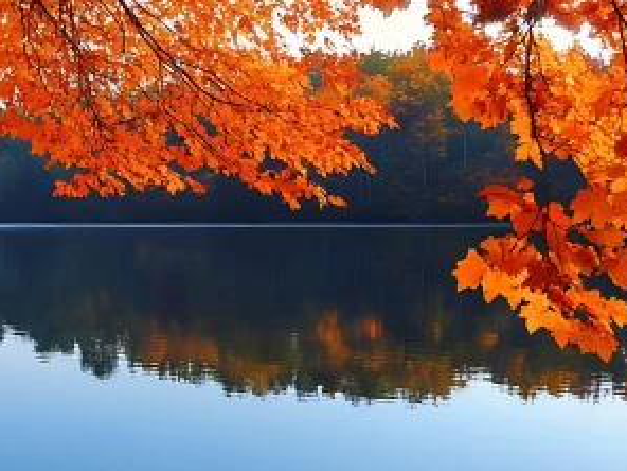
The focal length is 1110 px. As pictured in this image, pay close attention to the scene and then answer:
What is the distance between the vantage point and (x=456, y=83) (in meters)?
4.54

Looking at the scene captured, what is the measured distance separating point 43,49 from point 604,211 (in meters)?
5.95

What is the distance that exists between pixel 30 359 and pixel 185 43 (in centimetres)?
1413

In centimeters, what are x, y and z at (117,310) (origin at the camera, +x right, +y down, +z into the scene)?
(-547, 208, 3059)

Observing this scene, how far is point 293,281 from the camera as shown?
1583 inches

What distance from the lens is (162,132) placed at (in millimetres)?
9220

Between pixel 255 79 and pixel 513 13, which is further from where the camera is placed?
pixel 255 79

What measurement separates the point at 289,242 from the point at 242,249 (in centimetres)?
725

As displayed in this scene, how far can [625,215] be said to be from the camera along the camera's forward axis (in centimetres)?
426

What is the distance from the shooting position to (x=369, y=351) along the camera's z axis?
23.7 m

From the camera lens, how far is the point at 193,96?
891cm

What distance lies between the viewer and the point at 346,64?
30.8 feet

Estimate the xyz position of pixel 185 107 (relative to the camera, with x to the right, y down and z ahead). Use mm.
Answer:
(-1032, -1026, 8929)

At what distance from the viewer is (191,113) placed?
9.02m

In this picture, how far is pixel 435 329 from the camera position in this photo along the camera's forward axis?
89.2 feet

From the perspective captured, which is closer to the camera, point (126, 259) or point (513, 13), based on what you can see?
point (513, 13)

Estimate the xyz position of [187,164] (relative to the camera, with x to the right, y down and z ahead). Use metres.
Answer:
(-1.03, -0.58, 9.03)

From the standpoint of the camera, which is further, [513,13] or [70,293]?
[70,293]

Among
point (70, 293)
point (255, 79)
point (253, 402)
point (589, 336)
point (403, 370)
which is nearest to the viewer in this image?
point (589, 336)

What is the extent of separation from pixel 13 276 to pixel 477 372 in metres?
26.1

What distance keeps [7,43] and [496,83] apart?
560cm

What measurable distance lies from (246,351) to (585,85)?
1900 cm

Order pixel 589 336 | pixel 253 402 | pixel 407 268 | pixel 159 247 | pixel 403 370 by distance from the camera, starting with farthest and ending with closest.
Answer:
pixel 159 247 → pixel 407 268 → pixel 403 370 → pixel 253 402 → pixel 589 336
